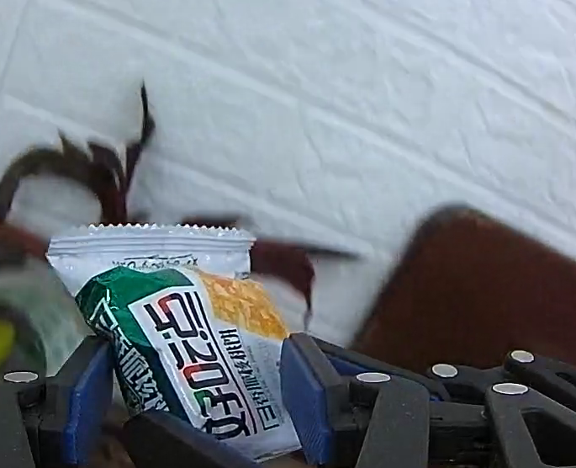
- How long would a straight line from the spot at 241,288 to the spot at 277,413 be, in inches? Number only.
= 1.4
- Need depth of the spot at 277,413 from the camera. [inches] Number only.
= 5.9
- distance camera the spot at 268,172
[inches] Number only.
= 17.5
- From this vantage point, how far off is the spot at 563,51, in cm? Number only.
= 42.8
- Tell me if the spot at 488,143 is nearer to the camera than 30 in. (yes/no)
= yes
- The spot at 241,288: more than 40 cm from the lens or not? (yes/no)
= no
